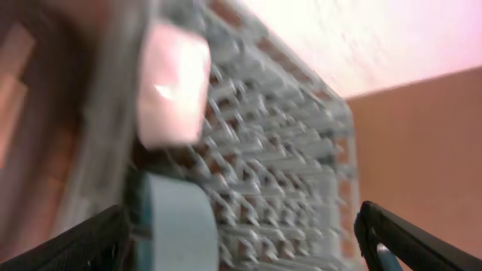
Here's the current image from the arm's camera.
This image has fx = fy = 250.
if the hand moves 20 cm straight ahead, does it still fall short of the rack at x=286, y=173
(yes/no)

yes

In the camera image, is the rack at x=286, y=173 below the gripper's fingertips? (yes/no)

No.

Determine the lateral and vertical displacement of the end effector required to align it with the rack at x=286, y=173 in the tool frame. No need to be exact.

The gripper should go 9 cm right and 19 cm down.

